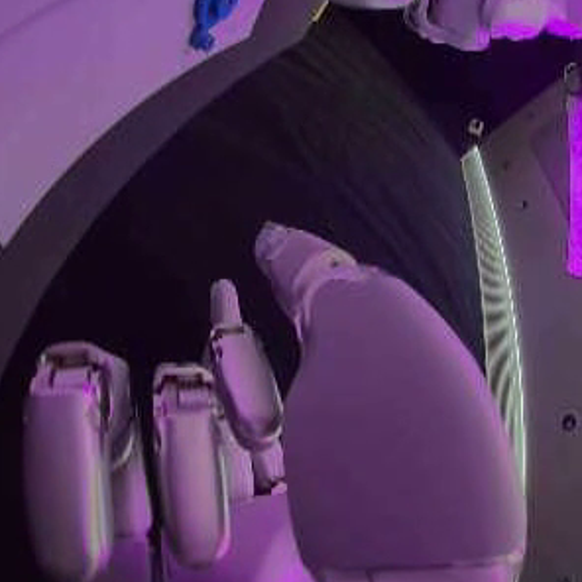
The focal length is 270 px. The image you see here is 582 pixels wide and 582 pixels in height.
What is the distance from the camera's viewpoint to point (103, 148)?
0.662 feet

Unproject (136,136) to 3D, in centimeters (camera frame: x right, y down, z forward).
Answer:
(-16.6, -14.0, 25.0)

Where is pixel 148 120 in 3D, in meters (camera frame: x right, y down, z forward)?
(-0.156, -0.156, 0.254)

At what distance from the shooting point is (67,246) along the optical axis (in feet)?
0.72

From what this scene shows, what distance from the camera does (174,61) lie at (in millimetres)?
227

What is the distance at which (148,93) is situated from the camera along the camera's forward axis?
0.726 feet

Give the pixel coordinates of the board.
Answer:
(50,63)

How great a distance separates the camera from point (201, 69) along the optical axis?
298mm

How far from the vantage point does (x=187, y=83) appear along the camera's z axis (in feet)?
0.95

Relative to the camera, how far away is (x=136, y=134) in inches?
9.77

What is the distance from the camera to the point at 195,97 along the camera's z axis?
33.9 cm
